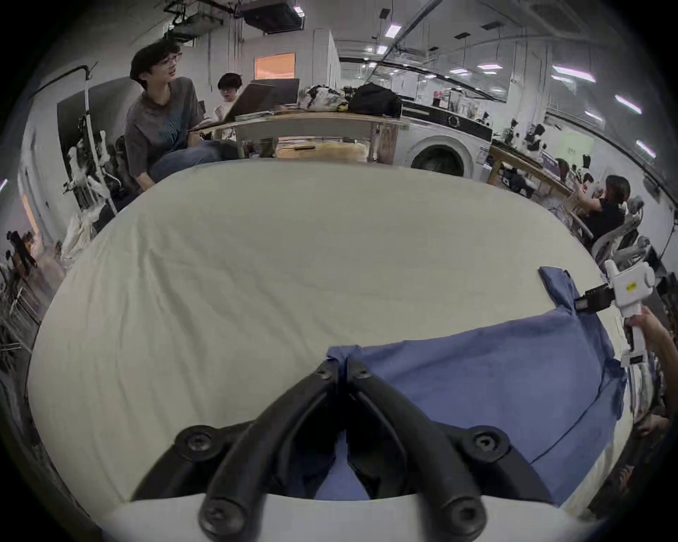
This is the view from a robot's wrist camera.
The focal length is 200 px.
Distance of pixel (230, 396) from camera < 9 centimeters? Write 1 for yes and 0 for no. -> 0
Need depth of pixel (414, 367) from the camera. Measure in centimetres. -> 15.1
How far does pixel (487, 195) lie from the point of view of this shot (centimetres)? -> 60.3
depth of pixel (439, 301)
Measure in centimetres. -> 23.8
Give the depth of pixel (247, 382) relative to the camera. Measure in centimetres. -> 15.7
